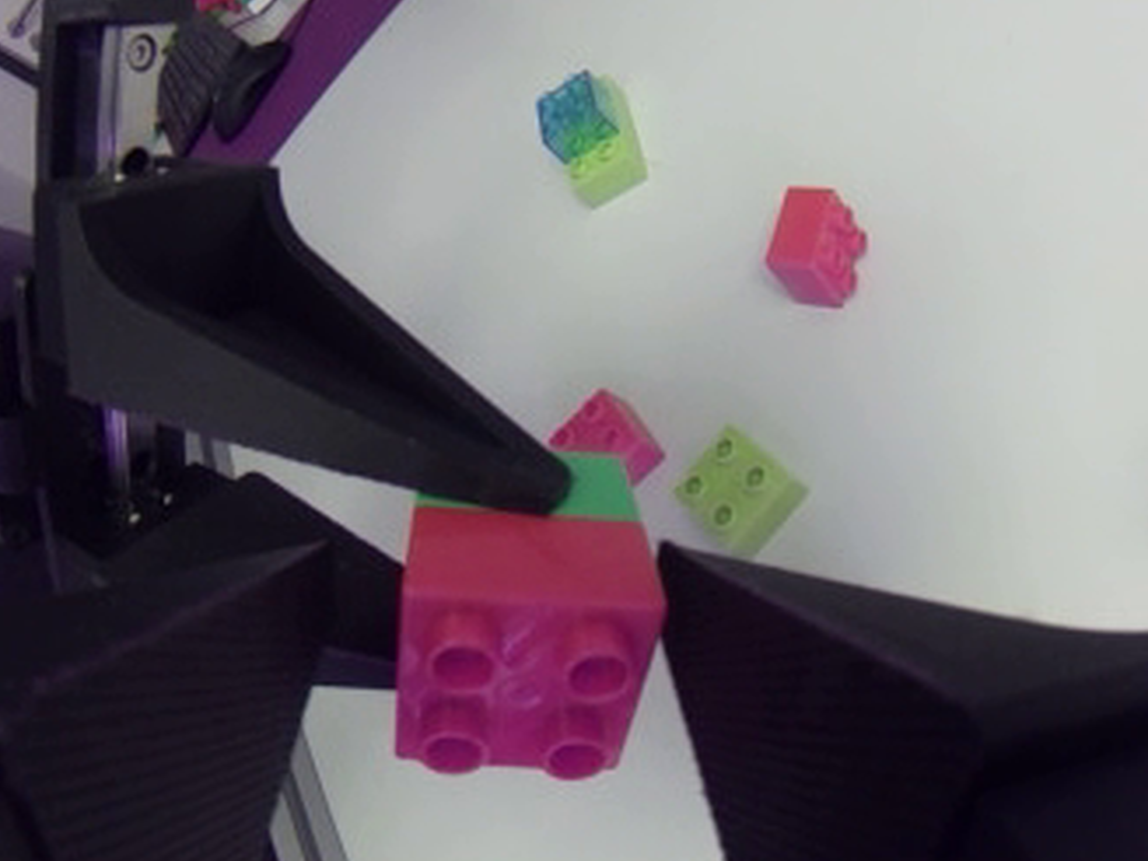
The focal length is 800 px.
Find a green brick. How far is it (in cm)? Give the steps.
Pixel: (740, 495)
Edges: (708, 527), (771, 456)
Apparent span = √((771 - 708)² + (527 - 456)²) = 95 px
Actual span ≈ 3.0 cm
Distance = focal length · actual span / apparent span = 800 · 3.0 / 95 = 25.3 cm
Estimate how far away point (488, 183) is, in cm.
44.4
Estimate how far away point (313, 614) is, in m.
0.111
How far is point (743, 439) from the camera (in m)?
0.252
